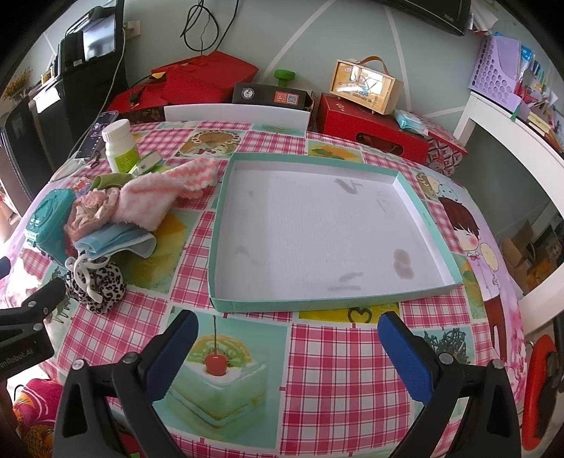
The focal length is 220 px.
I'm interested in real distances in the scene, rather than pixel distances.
[request] I want to know how far pixel 131,234 is from pixel 199,243.
[reply] 80 mm
[request] Estimate depth: pixel 361,156.
[reply] 398 mm
[request] i need the depth for pixel 195,139
[reply] 371 mm
